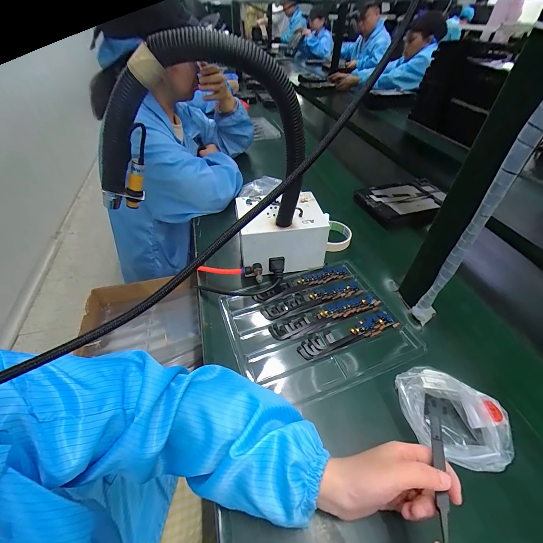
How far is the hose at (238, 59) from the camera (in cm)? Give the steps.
Edges: (156, 34), (291, 220)
Real size ~ 31.9 cm
Size in the image = sqrt((291 - 156)**2 + (220 - 34)**2) = 230 px
Focal length ~ 270 px
Distance = focal length * real size / size in the image = 270 * 31.9 / 230 = 37.4 cm
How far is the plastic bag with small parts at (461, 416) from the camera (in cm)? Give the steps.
Edges: (395, 388), (514, 451)
Real size ~ 16.4 cm
Size in the image = sqrt((514 - 395)**2 + (451 - 388)**2) = 135 px
Distance = focal length * real size / size in the image = 270 * 16.4 / 135 = 32.8 cm
